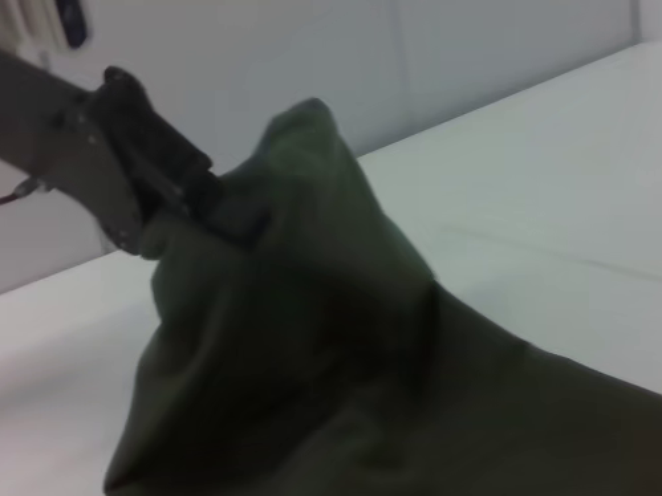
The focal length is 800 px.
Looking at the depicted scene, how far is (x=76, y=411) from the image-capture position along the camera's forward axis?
0.516m

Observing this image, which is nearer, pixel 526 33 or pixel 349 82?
pixel 349 82

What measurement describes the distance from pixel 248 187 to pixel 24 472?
0.210 m

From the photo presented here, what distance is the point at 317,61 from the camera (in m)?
0.880

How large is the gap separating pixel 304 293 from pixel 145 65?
0.435m

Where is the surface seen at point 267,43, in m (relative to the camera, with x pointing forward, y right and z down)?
(0.842, -0.066, -0.214)

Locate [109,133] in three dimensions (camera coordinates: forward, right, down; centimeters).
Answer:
(38.4, -10.4, -5.4)

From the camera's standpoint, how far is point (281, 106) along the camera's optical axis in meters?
0.868

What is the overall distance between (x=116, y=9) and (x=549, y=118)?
46.7 centimetres

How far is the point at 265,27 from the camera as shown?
837 millimetres

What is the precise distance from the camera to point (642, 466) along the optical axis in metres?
0.333

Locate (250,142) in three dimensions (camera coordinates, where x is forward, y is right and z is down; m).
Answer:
(0.859, -0.086, -0.112)

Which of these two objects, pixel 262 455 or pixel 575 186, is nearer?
pixel 262 455

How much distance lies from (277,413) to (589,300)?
0.198 meters

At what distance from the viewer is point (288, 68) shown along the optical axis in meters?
0.862

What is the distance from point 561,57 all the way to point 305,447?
0.829 meters

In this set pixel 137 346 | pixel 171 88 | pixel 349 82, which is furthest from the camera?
pixel 349 82

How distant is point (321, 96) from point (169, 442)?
55.3 cm

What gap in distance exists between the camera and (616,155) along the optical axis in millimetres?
715

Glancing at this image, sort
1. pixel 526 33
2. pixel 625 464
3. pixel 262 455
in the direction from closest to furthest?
pixel 625 464 → pixel 262 455 → pixel 526 33

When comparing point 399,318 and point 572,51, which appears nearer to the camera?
point 399,318

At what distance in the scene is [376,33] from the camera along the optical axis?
2.992 feet

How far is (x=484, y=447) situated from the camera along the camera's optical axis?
1.213 feet
